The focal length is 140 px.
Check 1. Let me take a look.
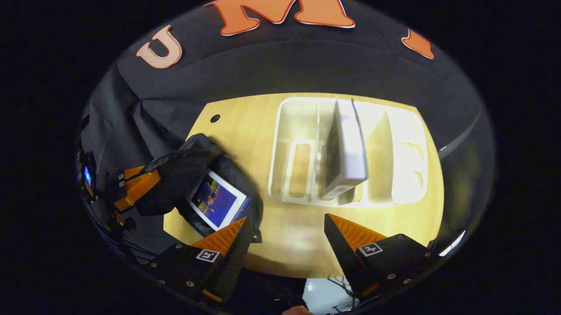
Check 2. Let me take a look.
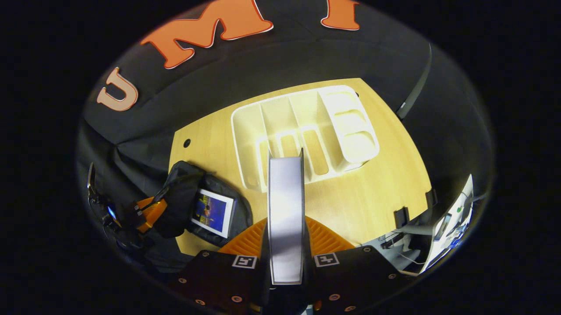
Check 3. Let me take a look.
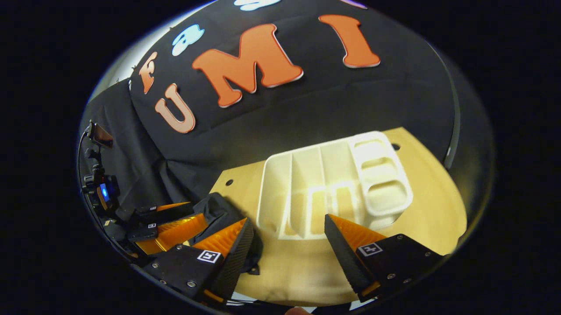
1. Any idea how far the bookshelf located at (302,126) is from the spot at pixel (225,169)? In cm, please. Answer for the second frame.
The distance of the bookshelf located at (302,126) from the spot at pixel (225,169) is about 34.7 cm.
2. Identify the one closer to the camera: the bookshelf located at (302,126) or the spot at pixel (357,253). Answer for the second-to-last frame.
Of the spot at pixel (357,253) and the bookshelf located at (302,126), the one nearer the lens is the spot at pixel (357,253).
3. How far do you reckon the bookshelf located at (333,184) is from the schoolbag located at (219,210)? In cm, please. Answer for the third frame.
Between the bookshelf located at (333,184) and the schoolbag located at (219,210), the distance is 45.0 cm.
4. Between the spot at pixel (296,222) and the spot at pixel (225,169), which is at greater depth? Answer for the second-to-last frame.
Between the spot at pixel (225,169) and the spot at pixel (296,222), the one that lies farther from the camera is the spot at pixel (225,169).
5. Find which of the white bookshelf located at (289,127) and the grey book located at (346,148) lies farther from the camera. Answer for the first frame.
As for the white bookshelf located at (289,127) and the grey book located at (346,148), the farther away is the white bookshelf.
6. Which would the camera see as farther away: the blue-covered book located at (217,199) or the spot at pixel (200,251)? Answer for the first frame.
Comparing the spot at pixel (200,251) and the blue-covered book located at (217,199), the more distant object is the blue-covered book located at (217,199).
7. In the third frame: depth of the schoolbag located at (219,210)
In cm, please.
The distance from the camera to the schoolbag located at (219,210) is 49.6 cm.
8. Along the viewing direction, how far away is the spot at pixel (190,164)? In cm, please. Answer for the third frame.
The range from the camera to the spot at pixel (190,164) is 89.0 cm.
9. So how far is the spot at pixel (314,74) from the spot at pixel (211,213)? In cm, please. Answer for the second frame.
Straight-line distance, the spot at pixel (314,74) to the spot at pixel (211,213): 76.1 cm.
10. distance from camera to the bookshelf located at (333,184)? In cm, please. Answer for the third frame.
Seen from the camera, the bookshelf located at (333,184) lies at a depth of 45.3 cm.
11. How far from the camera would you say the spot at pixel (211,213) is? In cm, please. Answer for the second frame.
The camera is separated from the spot at pixel (211,213) by 42.2 cm.
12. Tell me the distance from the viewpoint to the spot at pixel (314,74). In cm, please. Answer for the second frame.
The depth of the spot at pixel (314,74) is 49.7 cm.
